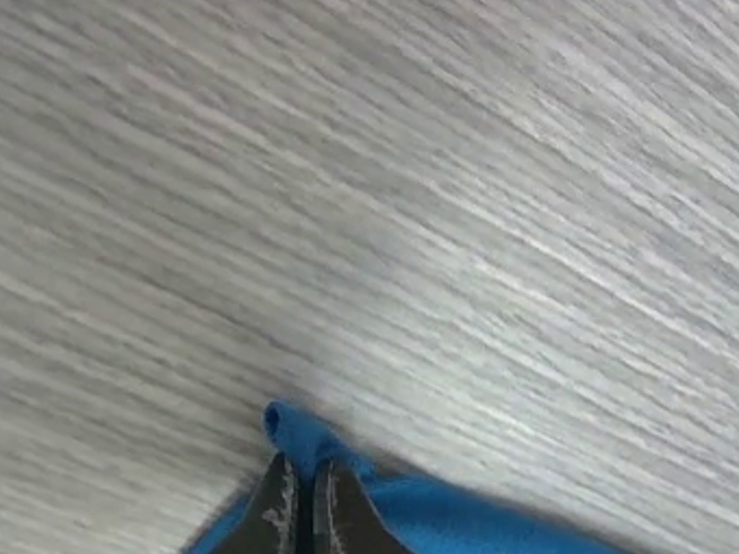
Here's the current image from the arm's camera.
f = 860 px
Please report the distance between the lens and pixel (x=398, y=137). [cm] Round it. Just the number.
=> 14
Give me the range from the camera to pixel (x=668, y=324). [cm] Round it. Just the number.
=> 16
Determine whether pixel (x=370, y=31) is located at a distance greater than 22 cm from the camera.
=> No.
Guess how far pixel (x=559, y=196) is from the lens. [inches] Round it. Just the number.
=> 6
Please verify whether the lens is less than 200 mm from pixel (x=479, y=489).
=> Yes.
